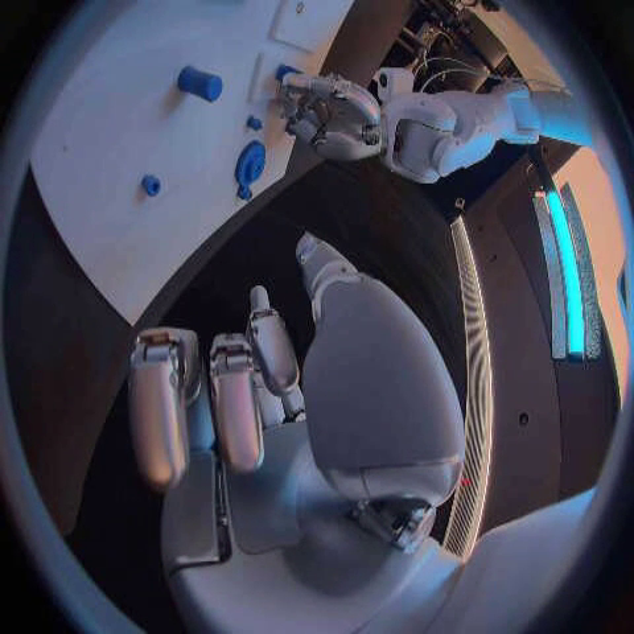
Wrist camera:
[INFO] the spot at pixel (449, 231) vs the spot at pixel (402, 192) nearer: the spot at pixel (402, 192)
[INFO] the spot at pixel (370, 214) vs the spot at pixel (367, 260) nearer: the spot at pixel (367, 260)
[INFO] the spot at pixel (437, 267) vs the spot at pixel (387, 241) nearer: the spot at pixel (387, 241)
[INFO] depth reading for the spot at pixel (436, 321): 1060 millimetres
